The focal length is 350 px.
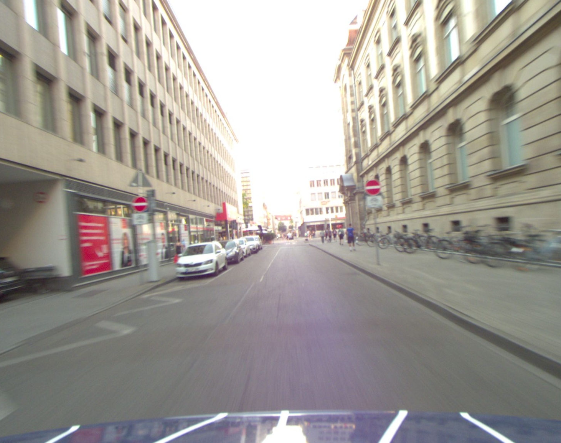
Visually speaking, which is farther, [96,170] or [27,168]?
[96,170]

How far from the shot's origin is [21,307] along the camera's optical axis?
10.4 m

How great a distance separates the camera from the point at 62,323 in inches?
336

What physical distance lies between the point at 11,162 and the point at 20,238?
3505mm

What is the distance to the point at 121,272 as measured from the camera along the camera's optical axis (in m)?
16.0

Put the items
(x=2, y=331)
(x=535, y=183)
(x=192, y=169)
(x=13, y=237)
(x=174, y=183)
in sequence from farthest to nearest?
1. (x=192, y=169)
2. (x=174, y=183)
3. (x=13, y=237)
4. (x=535, y=183)
5. (x=2, y=331)

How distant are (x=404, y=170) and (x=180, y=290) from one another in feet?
54.4

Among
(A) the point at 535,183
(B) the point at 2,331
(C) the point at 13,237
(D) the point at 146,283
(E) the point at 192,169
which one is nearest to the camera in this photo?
(B) the point at 2,331

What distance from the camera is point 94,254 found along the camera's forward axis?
1406 centimetres

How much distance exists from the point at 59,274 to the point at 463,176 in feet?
54.6

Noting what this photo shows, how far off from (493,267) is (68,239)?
541 inches

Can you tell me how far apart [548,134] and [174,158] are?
2219 cm

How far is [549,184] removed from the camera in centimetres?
981

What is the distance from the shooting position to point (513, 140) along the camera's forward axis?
1200 cm

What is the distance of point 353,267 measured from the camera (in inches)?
557

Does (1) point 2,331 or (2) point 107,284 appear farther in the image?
(2) point 107,284

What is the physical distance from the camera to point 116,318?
8430 mm

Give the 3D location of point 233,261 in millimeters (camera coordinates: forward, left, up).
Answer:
(20153, 2686, -2348)

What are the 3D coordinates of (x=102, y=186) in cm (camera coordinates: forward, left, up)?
(1507, 756, 143)

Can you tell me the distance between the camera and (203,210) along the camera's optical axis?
3297cm

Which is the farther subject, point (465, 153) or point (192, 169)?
point (192, 169)

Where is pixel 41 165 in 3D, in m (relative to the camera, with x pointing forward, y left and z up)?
(11.48, 7.68, 1.77)

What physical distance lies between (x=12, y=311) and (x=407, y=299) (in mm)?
10695
